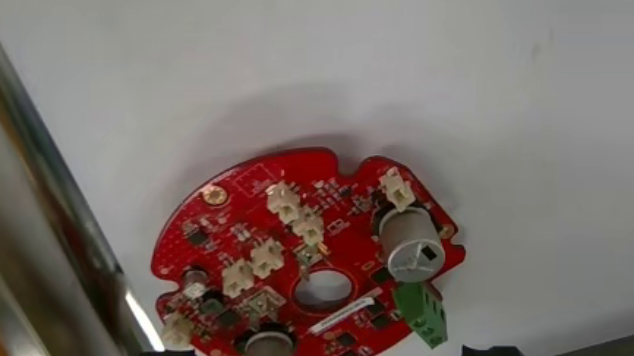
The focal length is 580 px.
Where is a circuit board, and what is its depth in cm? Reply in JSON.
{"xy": [240, 251], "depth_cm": 16.6}
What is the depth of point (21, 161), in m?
0.162
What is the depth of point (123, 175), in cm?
17.0
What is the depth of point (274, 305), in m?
0.178
